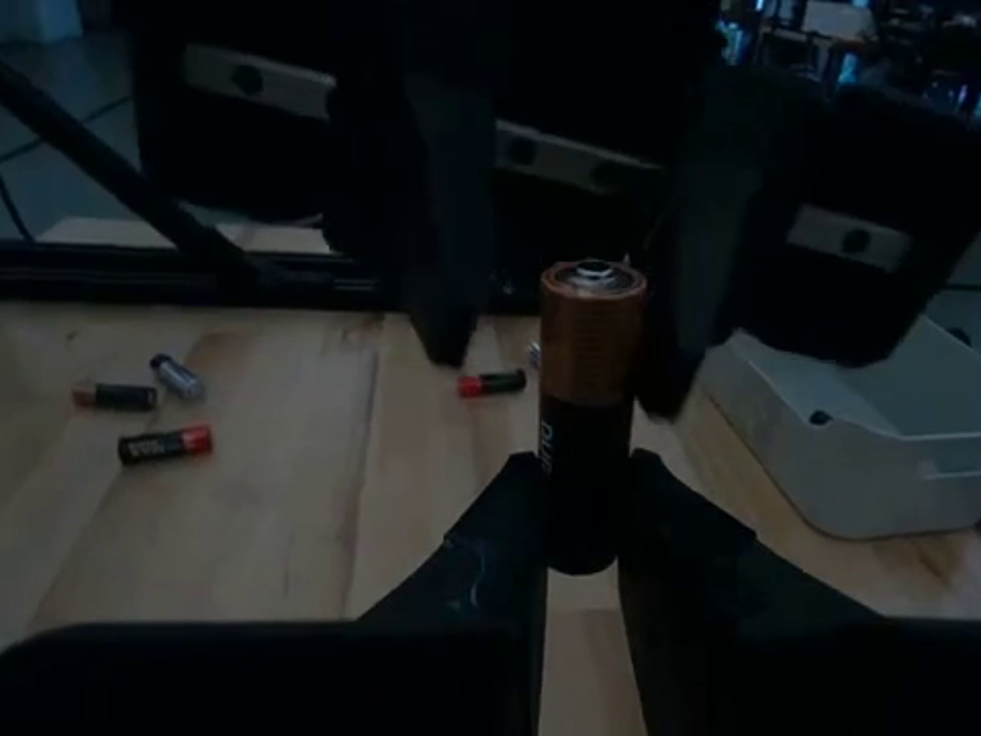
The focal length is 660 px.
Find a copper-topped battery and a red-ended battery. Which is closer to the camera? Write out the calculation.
Copper-topped battery: pixel (593, 289), depth ≈ 9.1 cm
Red-ended battery: pixel (184, 442), depth ≈ 38.6 cm
Depths: 9.1 < 38.6
Closer to the camera: copper-topped battery
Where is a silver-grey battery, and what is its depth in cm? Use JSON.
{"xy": [174, 375], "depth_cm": 44.1}
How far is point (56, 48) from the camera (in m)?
4.515
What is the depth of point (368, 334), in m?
0.533
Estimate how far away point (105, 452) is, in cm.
38.7
